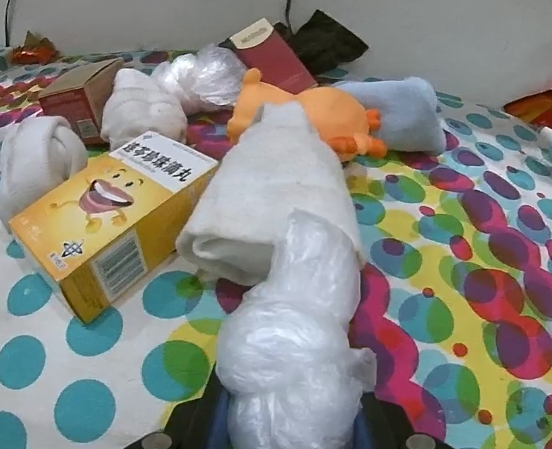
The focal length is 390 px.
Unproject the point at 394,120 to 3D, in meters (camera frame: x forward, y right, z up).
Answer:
(0.221, 0.071, 0.064)

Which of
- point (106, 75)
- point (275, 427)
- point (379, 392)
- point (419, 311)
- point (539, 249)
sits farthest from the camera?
point (106, 75)

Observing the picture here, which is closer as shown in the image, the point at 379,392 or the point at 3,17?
the point at 379,392

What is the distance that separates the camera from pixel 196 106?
9.58 inches

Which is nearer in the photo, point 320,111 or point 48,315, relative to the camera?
point 48,315

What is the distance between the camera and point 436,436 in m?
0.112

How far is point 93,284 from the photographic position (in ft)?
0.442

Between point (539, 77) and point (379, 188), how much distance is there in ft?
0.765

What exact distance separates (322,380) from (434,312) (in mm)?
82

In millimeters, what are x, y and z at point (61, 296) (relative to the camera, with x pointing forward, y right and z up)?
(132, -84, -26)

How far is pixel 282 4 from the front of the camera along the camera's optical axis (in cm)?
31.2

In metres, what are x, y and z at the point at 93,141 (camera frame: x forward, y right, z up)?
(0.228, -0.118, 0.056)

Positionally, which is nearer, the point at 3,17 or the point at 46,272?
the point at 46,272

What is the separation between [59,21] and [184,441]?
475 mm

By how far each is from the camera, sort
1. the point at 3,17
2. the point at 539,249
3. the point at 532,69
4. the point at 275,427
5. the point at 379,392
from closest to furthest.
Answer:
the point at 275,427, the point at 379,392, the point at 539,249, the point at 532,69, the point at 3,17

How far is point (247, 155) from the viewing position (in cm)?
14.5

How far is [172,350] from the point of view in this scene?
135 millimetres

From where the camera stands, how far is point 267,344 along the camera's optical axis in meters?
0.096

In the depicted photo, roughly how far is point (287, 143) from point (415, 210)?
9.0cm

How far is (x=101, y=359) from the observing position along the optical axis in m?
0.130

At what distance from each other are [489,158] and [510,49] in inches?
5.08

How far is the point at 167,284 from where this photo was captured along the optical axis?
0.157 meters

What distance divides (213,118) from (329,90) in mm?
94
